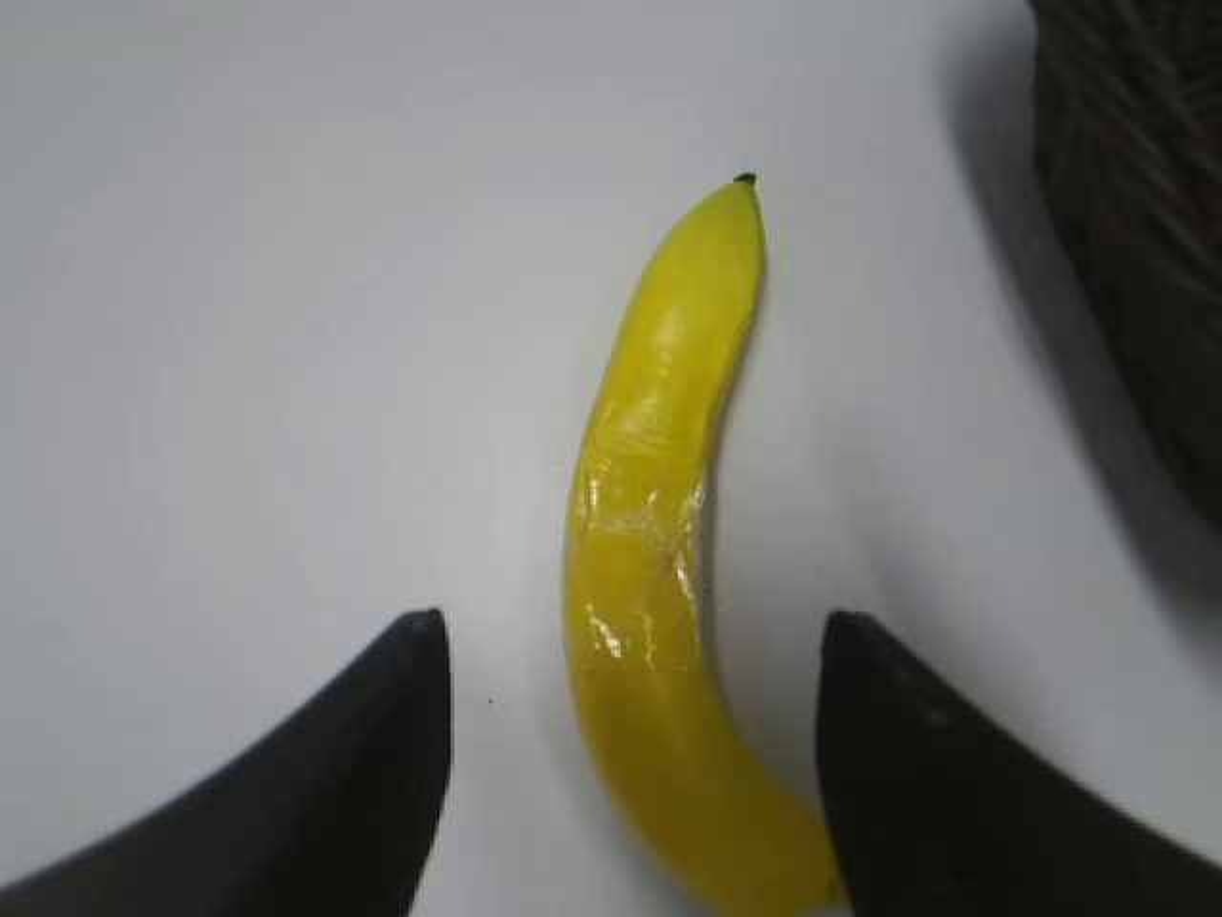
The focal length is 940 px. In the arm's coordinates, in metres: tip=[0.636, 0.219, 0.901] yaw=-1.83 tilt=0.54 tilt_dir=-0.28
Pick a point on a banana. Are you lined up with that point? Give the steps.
Banana: at (732, 831)
Spot straight below the gripper: (617, 652)
Gap right in the image ≈ 0.026 m
Gap up in the image ≈ -0.039 m
Image right, in the arm's axes = (cos(yaw), sin(yaw)) = (cos(-1.83), sin(-1.83)) = (-0.256, -0.967)
Image up, in the arm's axes = (-sin(yaw), cos(yaw)) = (0.967, -0.256)
Move = gap right × image right + gap up × image up = 0.026 × (-0.256, -0.967) + (-0.039) × (0.967, -0.256) = (-0.044, -0.015) m
Target = tip + move = (0.636, 0.219) + (-0.044, -0.015) = (0.592, 0.204) m
Distance to move = √((-0.044)² + (-0.015)²) = 0.046 m
Lined up (within 0.02 m)? 0.046 ≥ 0.02, so no
